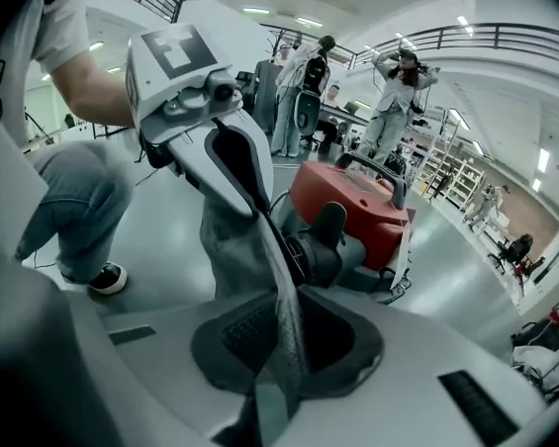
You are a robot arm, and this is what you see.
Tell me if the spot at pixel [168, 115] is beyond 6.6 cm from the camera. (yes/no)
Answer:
Yes
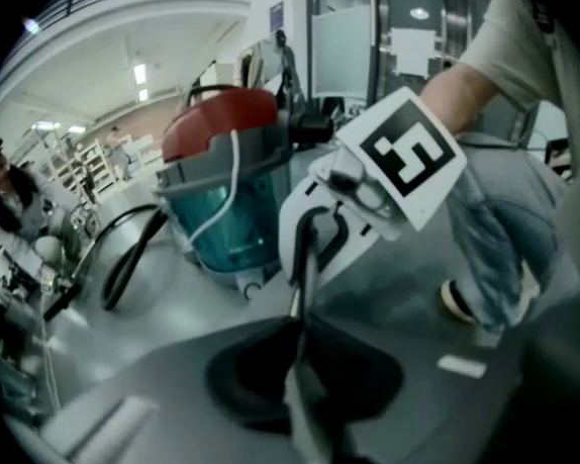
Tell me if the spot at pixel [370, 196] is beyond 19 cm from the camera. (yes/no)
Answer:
No
